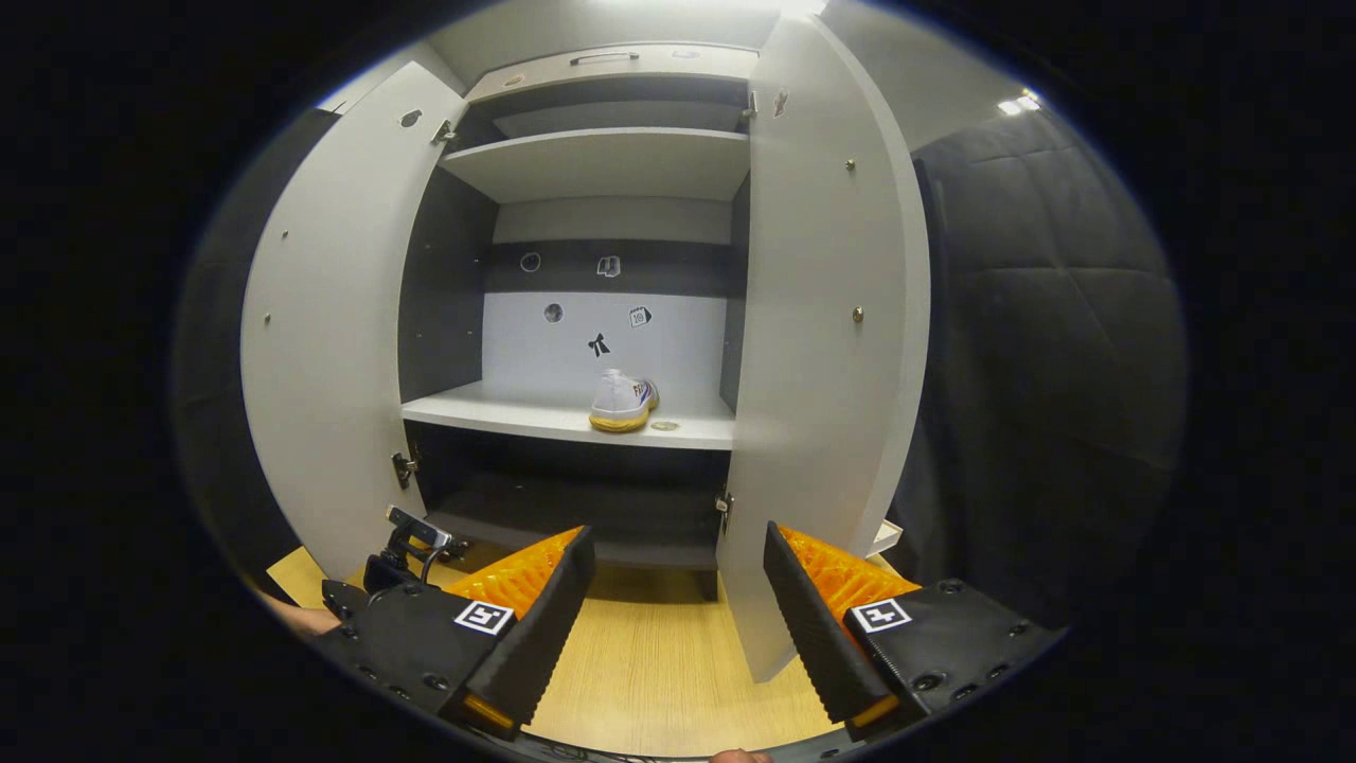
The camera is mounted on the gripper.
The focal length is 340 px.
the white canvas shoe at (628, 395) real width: 6.5 centimetres
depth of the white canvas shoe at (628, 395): 38.2 centimetres
